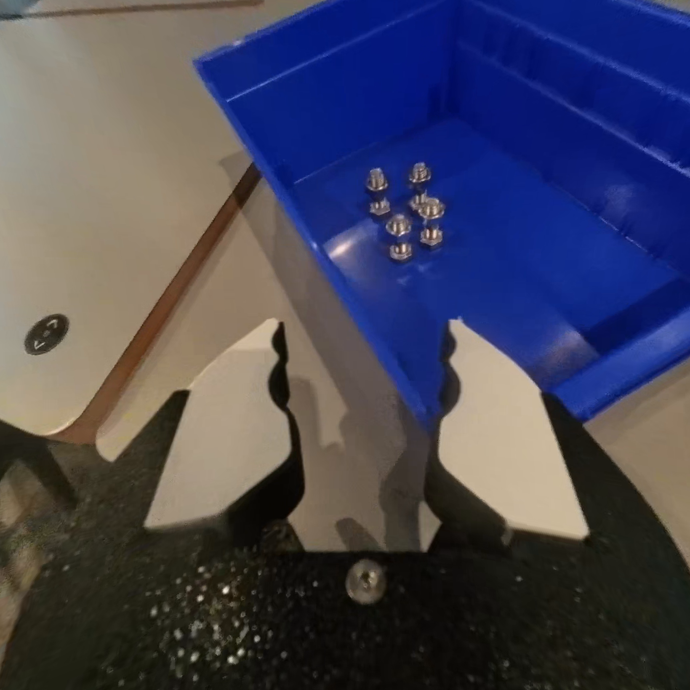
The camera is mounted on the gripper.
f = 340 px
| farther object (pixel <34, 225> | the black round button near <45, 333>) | pixel <34, 225> |
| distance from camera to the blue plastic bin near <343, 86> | 26.6 cm |
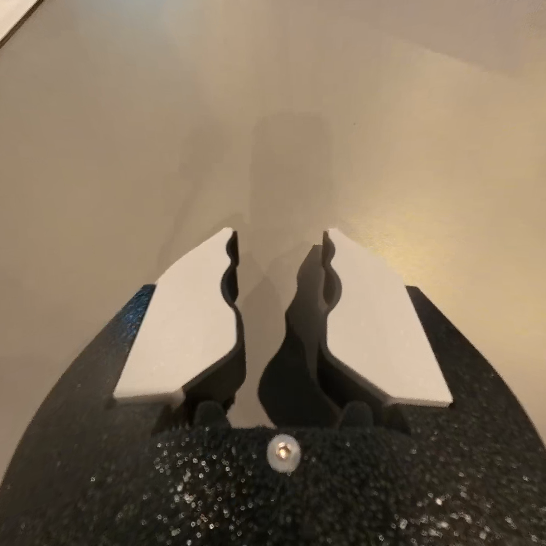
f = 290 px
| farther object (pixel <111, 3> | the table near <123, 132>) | pixel <111, 3> |
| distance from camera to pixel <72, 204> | 16.7 cm |
